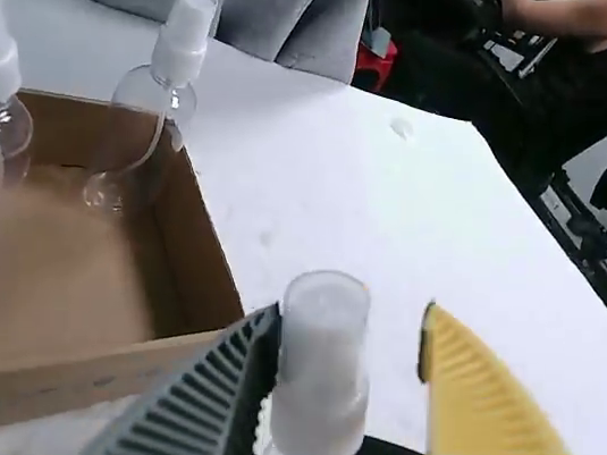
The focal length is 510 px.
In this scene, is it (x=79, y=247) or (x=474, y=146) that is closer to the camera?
(x=79, y=247)

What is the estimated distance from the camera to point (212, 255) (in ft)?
0.989

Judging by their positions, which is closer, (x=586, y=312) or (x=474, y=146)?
(x=586, y=312)

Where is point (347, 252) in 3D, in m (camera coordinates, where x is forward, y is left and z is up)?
(0.435, -0.038, -0.021)

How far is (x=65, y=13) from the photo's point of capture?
467mm

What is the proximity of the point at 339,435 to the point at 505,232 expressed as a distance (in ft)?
1.674

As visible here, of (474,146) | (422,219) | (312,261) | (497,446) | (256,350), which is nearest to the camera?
(497,446)

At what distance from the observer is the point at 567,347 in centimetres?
48.1

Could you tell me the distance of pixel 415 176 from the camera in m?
0.576

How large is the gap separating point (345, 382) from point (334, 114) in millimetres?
499

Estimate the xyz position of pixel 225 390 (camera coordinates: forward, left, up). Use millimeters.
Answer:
(99, 15, -31)

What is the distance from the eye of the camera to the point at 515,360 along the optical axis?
0.438 m

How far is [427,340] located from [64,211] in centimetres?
29.6

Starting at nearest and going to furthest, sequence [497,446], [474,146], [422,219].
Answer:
[497,446]
[422,219]
[474,146]

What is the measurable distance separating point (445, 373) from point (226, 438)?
0.145 feet

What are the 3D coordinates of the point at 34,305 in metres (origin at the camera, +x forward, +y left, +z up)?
(0.293, 0.149, -0.043)

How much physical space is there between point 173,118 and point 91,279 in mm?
111

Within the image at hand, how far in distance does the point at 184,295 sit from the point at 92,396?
8.6 cm

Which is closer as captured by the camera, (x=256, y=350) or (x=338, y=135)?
(x=256, y=350)

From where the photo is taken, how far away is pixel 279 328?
123 mm

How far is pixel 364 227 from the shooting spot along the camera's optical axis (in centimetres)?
46.9

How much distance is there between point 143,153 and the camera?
0.315 m

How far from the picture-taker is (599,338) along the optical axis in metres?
0.514
